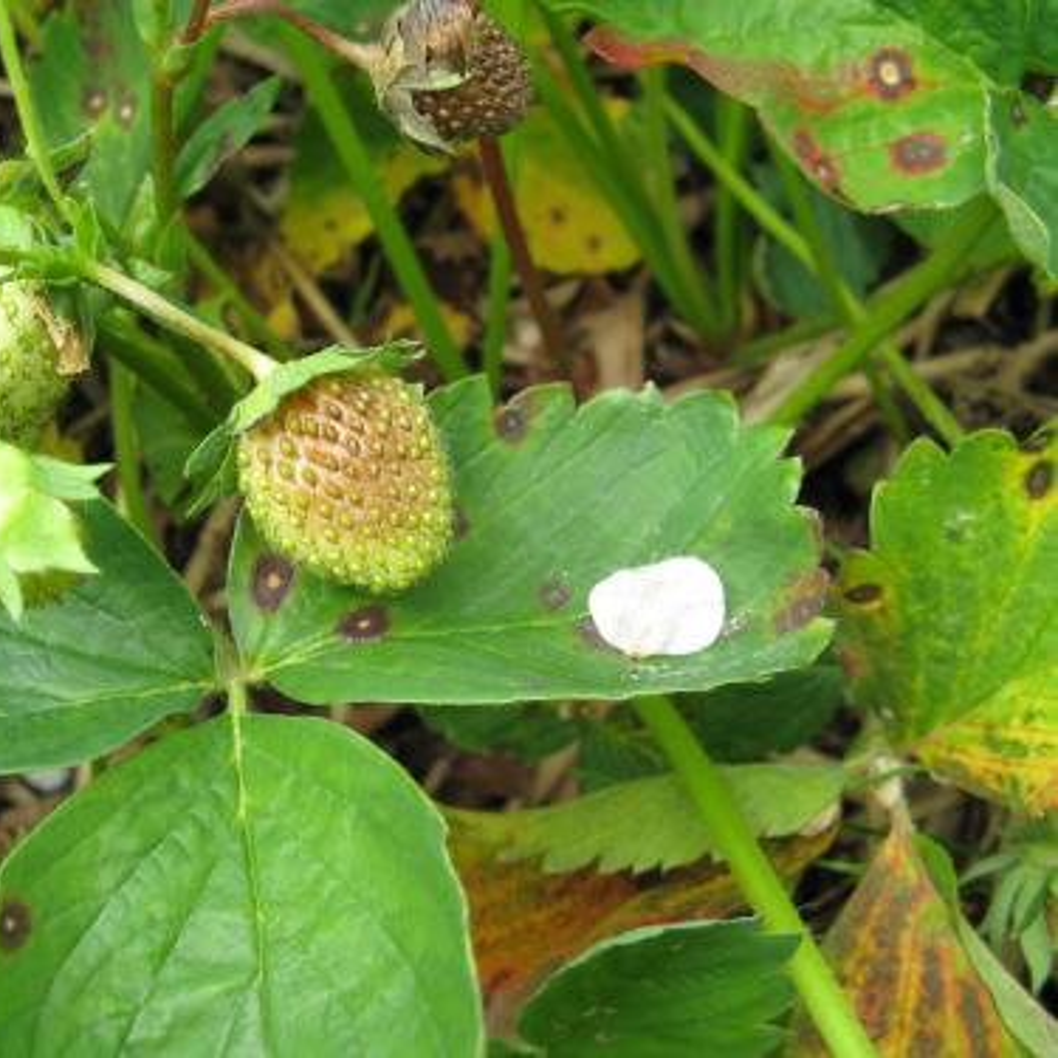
From the camera's point of view, which is nearer: the plant stem seen at 376,201 or the green foliage seen at 551,562? Reply in plain English.
=> Closer: the green foliage
Longest visible extent of the green sepal seen at 269,399? Reply in plain English.
=> It's about 2.6 centimeters long.
longest dimension the green foliage seen at 551,562
Reply in plain English.
=> Roughly 6.0 centimeters at its longest.
How far does the green sepal seen at 269,399 lie from the point of view of this shot? Reply in plain English.
=> The green sepal seen at 269,399 sits about 28.0 centimeters away.
What is the true 3D distance from the green sepal seen at 269,399 to the strawberry stem seen at 526,258? Reply in plain English.
=> I get 8.1 centimeters.
